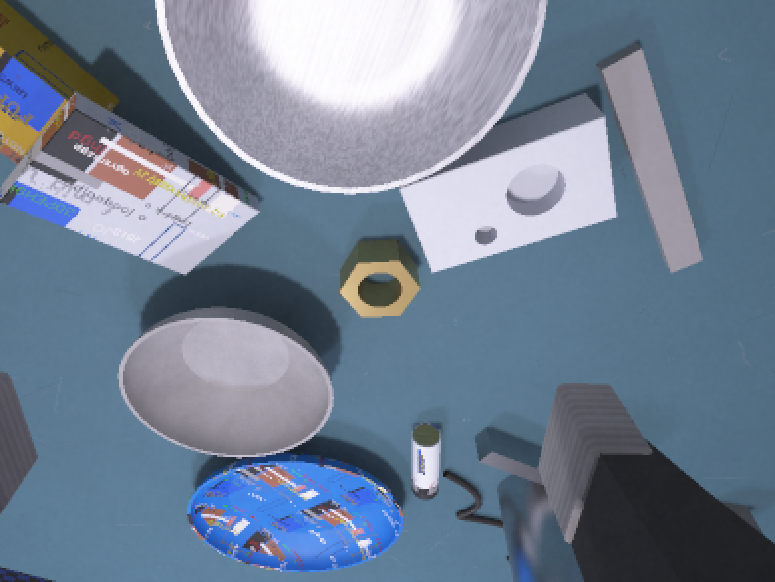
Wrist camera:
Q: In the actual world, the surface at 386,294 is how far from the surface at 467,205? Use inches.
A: approximately 3.1in
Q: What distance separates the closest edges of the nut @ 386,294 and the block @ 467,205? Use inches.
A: approximately 0.5in
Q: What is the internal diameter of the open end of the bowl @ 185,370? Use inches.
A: approximately 4.8in
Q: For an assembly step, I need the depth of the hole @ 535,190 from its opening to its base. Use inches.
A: approximately 0.5in
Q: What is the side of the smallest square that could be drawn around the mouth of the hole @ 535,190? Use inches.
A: approximately 1.1in
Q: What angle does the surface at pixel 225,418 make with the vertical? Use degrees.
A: approximately 45°
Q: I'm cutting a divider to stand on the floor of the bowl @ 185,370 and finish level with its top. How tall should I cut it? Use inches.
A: approximately 1.3in
